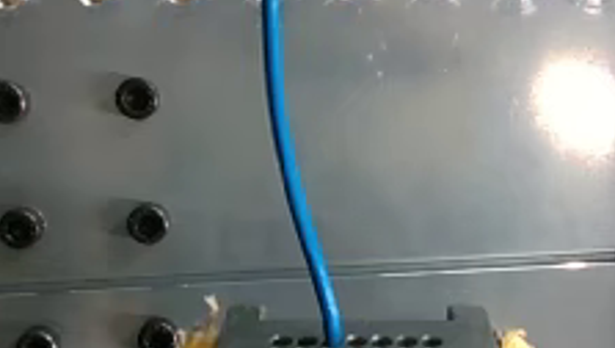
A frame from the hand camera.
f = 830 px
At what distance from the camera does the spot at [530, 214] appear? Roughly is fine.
21 cm

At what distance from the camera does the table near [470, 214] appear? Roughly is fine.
21 cm

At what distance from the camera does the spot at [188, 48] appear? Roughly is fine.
20 cm

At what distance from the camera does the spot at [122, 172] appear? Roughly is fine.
21 cm

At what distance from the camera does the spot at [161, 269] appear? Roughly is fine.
21 cm

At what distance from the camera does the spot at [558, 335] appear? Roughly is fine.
22 cm

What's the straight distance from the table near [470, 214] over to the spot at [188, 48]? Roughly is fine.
8 cm

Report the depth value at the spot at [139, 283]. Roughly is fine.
21 cm

